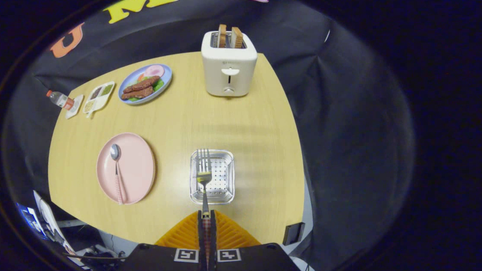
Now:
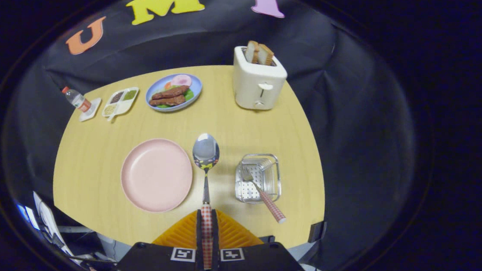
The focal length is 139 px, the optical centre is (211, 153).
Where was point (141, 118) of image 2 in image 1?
[115, 112]
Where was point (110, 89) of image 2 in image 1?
[91, 85]
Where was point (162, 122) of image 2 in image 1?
[133, 115]
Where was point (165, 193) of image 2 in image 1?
[134, 186]
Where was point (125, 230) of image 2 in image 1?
[106, 221]
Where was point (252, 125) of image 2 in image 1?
[222, 113]
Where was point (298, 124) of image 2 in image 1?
[278, 111]
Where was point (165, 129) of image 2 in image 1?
[134, 123]
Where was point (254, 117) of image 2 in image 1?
[226, 105]
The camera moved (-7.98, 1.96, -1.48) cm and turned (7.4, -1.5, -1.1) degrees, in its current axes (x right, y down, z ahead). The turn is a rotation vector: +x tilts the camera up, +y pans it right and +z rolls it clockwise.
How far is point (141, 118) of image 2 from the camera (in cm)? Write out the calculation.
In image 1: (115, 112)
Lens distortion: too large to triangulate
Depth by eye: about 41.1 cm
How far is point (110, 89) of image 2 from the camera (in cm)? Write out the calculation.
In image 1: (91, 85)
Lens distortion: too large to triangulate
Depth by eye: about 50.4 cm
